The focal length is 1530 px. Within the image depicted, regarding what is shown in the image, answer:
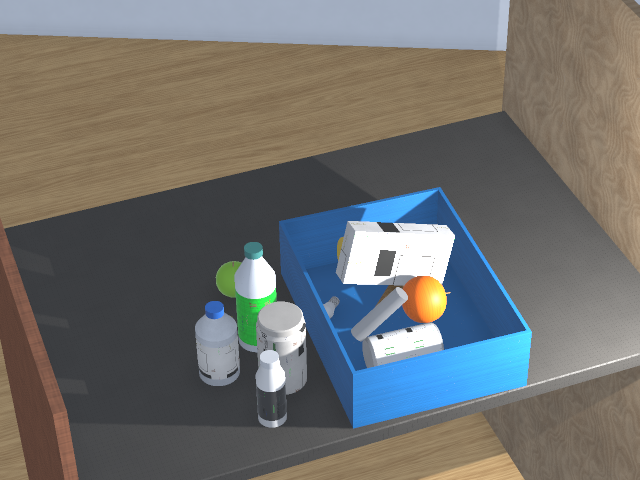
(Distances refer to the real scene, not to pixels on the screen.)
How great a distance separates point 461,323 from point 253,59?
243.4 centimetres

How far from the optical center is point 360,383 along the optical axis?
2.376 metres

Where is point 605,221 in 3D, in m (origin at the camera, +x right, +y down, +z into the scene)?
(0.522, -0.034, 2.796)

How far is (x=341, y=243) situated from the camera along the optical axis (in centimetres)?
259.0

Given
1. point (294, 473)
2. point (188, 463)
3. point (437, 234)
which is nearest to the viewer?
point (188, 463)

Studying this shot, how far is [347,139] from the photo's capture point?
455.0 cm

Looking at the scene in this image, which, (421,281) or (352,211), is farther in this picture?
(352,211)

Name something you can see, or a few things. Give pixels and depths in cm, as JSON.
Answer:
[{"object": "bottle", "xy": [252, 293], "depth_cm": 249.0}, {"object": "can", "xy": [401, 344], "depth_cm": 249.0}]

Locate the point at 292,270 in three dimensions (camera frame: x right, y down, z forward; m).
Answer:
(-0.047, 0.052, 2.630)

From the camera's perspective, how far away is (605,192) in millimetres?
2767

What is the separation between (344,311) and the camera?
8.679ft

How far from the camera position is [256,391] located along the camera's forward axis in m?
2.417

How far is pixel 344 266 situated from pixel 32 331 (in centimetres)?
53.5

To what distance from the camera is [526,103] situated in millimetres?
3002

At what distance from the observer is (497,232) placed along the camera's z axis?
281.0cm

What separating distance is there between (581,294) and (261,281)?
0.585 metres

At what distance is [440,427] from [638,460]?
80.0cm

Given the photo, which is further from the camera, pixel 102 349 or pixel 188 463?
pixel 102 349
